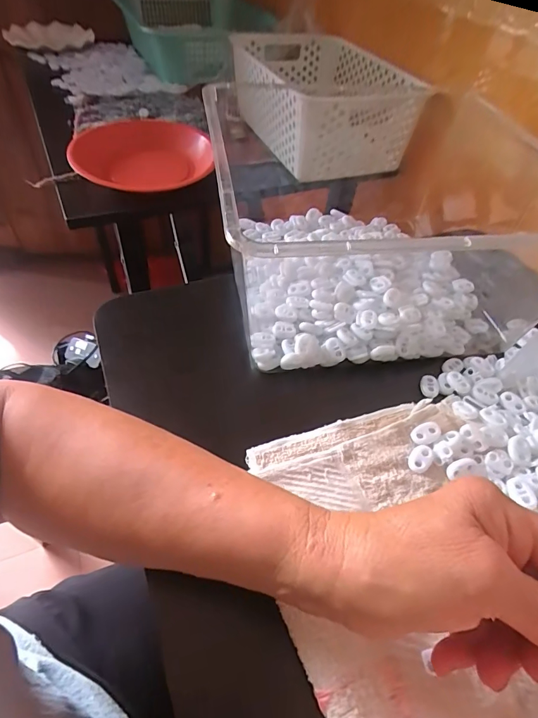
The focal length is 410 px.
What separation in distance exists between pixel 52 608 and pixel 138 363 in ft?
0.777

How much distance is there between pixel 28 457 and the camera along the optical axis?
23.2 centimetres

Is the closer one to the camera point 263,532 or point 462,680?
point 263,532

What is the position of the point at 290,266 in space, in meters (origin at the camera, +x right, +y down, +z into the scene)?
(0.022, -0.094, 0.421)

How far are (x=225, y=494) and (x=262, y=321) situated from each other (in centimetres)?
19.3

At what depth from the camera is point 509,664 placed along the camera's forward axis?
0.622ft

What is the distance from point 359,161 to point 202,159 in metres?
0.230

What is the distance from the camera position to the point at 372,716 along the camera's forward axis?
0.676ft

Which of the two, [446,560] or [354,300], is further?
[354,300]

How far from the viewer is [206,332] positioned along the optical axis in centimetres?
38.5

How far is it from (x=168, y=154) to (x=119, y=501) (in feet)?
1.764

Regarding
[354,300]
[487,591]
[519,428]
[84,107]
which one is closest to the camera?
[487,591]

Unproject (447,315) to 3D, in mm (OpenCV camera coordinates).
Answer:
(173, -42, 399)

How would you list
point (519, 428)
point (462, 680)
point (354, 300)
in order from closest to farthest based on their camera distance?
point (462, 680) → point (519, 428) → point (354, 300)

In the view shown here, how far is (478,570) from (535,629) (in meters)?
0.037

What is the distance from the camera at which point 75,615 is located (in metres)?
0.369

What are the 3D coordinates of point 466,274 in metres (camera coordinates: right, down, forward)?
(0.221, -0.095, 0.461)

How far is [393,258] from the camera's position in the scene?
440 mm

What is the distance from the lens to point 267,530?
0.196 metres

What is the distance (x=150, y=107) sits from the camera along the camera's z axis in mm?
696

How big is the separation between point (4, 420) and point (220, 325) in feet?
0.648

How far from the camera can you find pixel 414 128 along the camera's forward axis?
1.925 ft

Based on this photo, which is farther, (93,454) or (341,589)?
(93,454)
